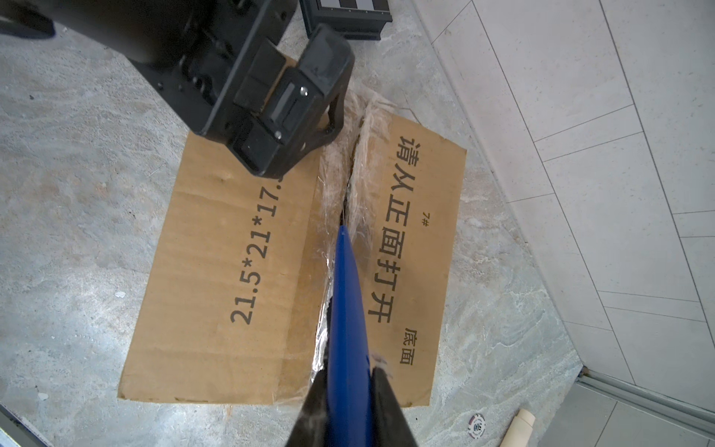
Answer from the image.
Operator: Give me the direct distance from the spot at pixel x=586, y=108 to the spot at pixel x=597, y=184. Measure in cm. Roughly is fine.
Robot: About 12 centimetres
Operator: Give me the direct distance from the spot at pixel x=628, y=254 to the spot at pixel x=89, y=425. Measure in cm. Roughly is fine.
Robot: About 78 centimetres
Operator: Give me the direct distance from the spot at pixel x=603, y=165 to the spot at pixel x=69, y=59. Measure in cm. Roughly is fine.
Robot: About 70 centimetres
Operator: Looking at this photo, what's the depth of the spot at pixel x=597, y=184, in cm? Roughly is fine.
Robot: About 40 centimetres
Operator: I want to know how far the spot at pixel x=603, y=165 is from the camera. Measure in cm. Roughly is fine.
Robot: About 38 centimetres
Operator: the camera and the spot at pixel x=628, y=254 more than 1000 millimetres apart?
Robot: No
